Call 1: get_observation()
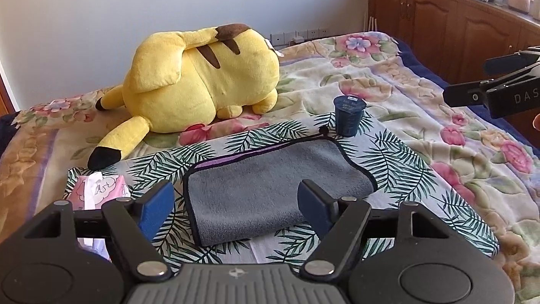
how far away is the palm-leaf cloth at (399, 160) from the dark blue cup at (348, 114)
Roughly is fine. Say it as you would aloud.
One hundred thirty-three millimetres.
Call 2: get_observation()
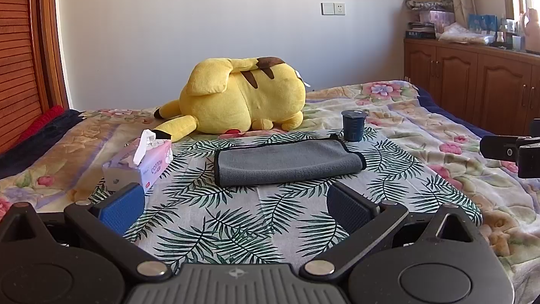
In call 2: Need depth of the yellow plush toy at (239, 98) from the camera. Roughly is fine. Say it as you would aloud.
Eight hundred eleven millimetres.
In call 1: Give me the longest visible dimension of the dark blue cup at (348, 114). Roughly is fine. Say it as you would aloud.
Eighty-four millimetres.
